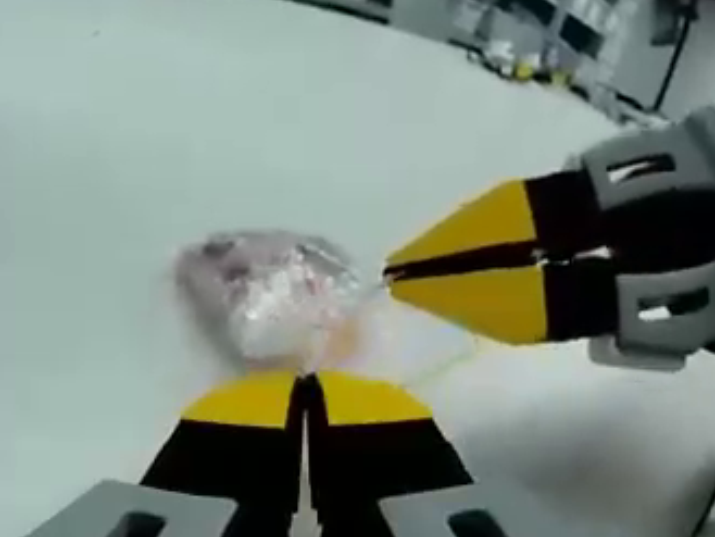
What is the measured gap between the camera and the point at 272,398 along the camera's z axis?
9.8cm

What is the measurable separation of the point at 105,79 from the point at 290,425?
13.41 inches

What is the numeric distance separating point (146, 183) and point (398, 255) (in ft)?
0.508

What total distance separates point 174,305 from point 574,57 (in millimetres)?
4128

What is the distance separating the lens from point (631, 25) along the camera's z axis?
3.471 m

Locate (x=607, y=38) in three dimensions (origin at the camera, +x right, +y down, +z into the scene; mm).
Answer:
(2392, -1955, 3421)

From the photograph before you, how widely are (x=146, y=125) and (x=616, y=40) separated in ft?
14.928

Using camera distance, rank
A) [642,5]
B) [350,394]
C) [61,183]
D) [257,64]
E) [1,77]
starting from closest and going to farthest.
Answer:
[350,394], [61,183], [1,77], [257,64], [642,5]

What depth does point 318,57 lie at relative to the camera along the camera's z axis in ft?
1.966

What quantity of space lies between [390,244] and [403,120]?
26.0 cm

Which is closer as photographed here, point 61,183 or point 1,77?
point 61,183

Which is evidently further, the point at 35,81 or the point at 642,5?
the point at 642,5

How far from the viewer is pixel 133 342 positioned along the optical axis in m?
0.151

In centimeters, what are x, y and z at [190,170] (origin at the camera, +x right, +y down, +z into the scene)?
(-9.8, -5.6, 25.3)

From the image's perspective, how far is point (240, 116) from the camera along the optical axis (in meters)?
0.343

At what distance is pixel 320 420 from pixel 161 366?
8.1cm

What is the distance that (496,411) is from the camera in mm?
191

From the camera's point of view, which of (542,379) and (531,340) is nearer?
(531,340)

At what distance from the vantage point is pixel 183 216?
219 mm

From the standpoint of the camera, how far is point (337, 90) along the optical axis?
49.2 cm

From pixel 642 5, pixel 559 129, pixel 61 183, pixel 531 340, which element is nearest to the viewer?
pixel 531 340

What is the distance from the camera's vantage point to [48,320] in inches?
5.49

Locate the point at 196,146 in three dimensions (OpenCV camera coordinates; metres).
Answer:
(-0.104, -0.077, 0.278)
